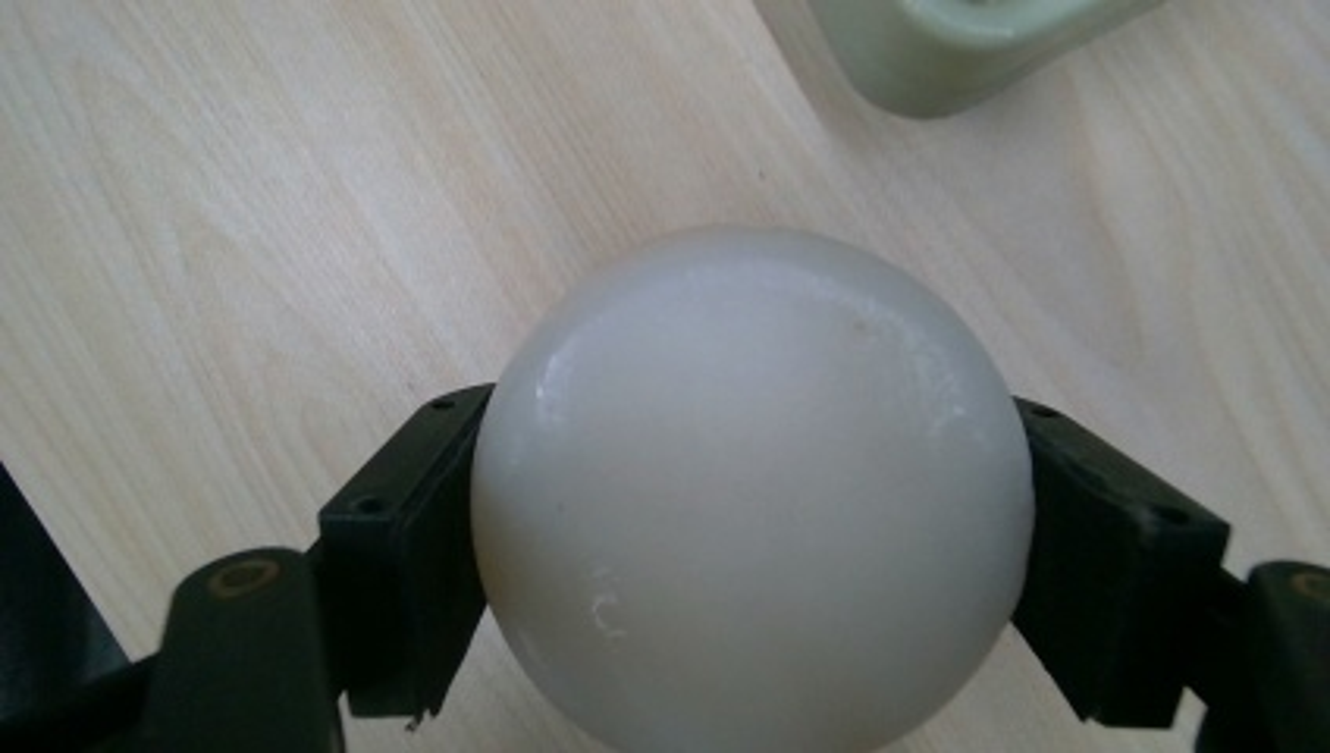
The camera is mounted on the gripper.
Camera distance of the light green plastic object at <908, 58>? approx. 5.1 inches
